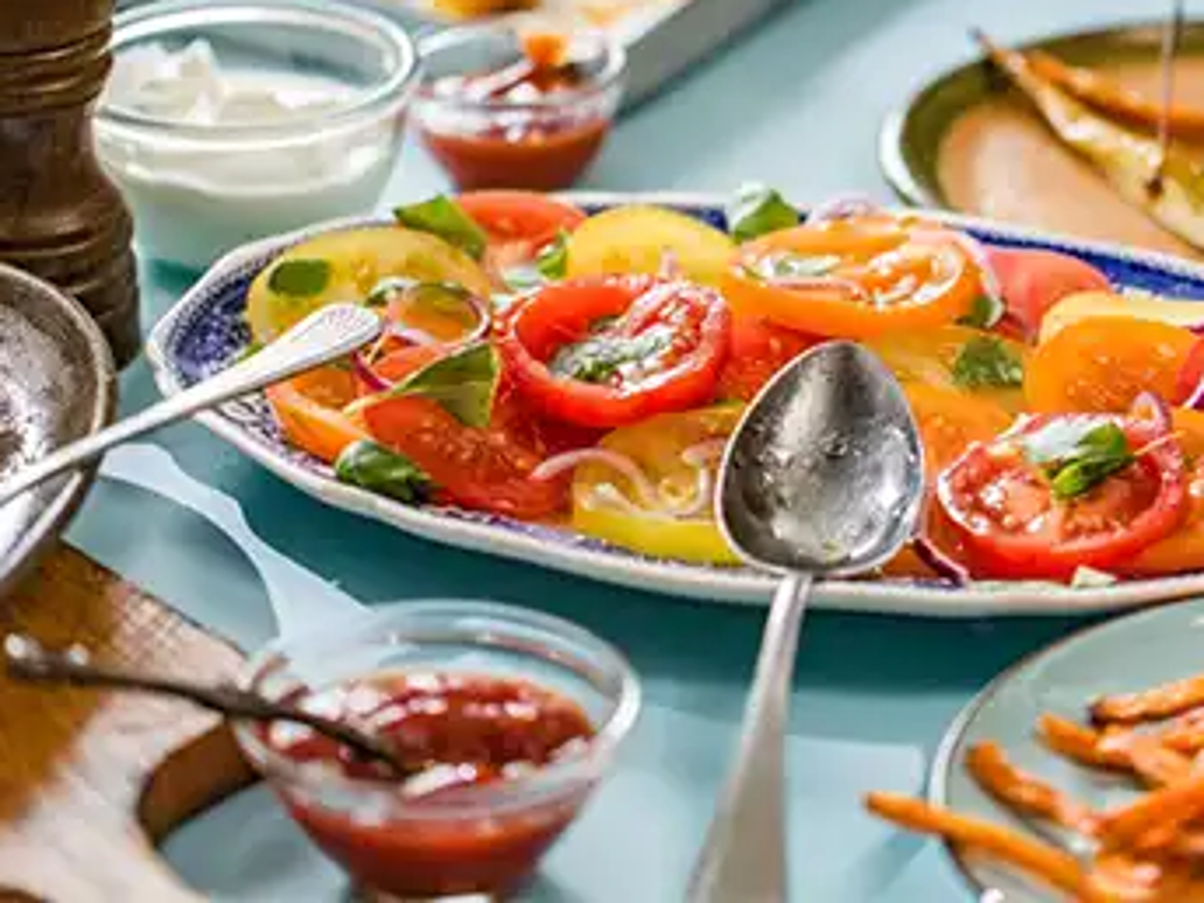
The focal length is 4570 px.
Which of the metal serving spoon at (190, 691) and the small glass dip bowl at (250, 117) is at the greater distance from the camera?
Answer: It's the small glass dip bowl.
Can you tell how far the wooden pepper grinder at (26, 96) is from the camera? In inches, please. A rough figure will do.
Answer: Somewhere near 48 in.
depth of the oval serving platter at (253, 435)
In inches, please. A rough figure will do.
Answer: That's 46 in.
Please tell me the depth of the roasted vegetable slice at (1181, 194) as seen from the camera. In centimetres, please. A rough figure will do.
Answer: Maybe 139 cm.
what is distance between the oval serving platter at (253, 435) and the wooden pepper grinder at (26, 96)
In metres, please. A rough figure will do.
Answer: roughly 0.12 m
